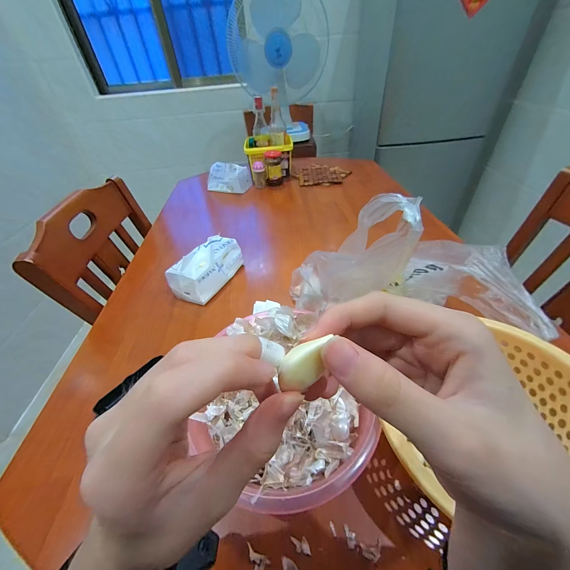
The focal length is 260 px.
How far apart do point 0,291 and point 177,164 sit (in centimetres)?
119.9

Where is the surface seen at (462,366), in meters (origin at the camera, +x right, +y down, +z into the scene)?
(0.070, 0.032, 0.101)

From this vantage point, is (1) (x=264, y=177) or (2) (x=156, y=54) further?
(2) (x=156, y=54)

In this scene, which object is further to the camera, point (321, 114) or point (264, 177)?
point (321, 114)

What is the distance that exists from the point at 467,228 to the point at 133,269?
6.128ft

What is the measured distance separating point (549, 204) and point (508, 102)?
107.3 cm

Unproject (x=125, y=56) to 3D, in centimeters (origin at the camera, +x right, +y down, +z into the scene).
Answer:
(-99.7, -143.2, 159.9)

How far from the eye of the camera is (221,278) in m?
0.568

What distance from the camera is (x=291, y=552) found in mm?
263

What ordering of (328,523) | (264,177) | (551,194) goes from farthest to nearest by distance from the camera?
(264,177) > (551,194) > (328,523)

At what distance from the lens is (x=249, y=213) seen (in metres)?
0.850

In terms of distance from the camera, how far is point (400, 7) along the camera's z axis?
126.7 cm

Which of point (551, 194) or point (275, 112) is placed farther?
point (275, 112)

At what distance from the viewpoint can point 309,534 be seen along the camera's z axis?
27.1cm

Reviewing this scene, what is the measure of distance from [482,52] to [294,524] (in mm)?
1948

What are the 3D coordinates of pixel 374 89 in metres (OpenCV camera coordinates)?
(0.539, -1.185, 1.544)

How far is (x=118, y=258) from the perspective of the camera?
722 mm

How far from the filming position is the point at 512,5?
111.2cm

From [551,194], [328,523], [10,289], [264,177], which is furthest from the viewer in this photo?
[10,289]

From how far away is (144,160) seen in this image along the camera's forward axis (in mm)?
1753

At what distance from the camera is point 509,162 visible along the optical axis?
1331 mm

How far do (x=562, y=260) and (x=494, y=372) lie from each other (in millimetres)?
805

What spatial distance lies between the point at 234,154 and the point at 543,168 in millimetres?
1634
